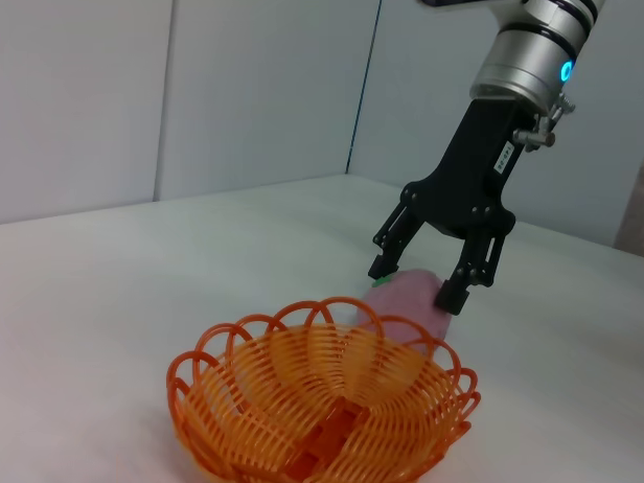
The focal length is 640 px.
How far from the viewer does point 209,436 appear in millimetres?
257

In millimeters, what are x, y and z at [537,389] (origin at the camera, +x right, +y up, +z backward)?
(129, -88, -385)

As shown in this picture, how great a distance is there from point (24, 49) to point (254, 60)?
0.249 m

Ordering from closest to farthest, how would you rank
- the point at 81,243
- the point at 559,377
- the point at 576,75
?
the point at 559,377 < the point at 81,243 < the point at 576,75

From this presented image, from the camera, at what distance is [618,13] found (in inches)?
27.56

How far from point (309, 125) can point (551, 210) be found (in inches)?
12.18

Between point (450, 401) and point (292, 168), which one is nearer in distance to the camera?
point (450, 401)

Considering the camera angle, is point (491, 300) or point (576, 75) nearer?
point (491, 300)

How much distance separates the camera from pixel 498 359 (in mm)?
414

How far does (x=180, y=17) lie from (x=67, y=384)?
1.206ft

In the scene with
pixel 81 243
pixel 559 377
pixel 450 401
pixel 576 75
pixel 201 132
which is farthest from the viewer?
pixel 576 75

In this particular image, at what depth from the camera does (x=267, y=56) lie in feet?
2.200

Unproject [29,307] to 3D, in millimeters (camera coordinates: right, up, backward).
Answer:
(-170, -39, -371)

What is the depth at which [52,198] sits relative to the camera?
1.696ft

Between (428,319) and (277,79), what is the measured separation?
0.402 m

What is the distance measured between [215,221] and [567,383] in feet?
1.089

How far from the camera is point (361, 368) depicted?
1.082 feet

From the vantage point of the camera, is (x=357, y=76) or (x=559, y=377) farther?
(x=357, y=76)

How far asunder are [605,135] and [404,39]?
0.269 meters

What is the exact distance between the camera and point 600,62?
2.353ft

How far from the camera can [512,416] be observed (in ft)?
1.146

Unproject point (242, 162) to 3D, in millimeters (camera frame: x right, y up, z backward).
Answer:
(-87, 86, -694)

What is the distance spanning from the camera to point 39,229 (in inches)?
19.33
